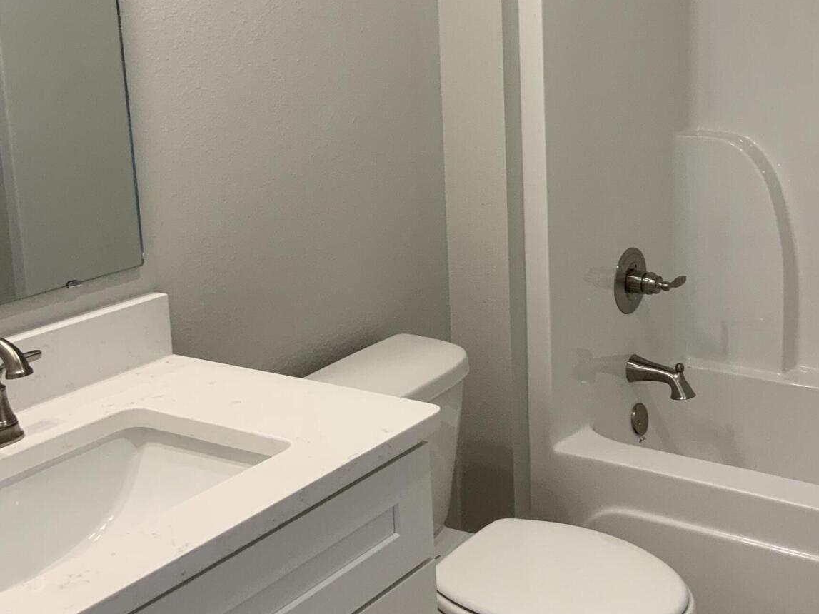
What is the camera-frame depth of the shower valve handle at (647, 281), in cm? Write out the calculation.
Edges: (619, 310), (685, 275)
Actual size across the line of sight ≈ 17.8 cm
Size in pixels = √((685 - 619)² + (310 - 275)²) = 75 px
Focal length ≈ 1190 px
Depth = focal length · actual size / size in pixels = 1190 · 17.8 / 75 = 282.4 cm
